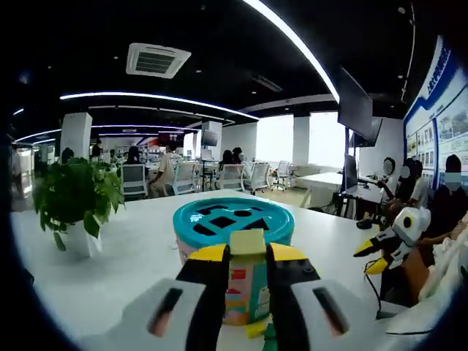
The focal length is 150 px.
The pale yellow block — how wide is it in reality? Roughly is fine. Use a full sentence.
The pale yellow block measures 1 inch across.
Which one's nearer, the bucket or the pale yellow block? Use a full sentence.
Of the bucket and the pale yellow block, the lower depth value goes to the pale yellow block.
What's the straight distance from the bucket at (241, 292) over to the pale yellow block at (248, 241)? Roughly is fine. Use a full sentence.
Going straight from the bucket to the pale yellow block covers 5 inches.
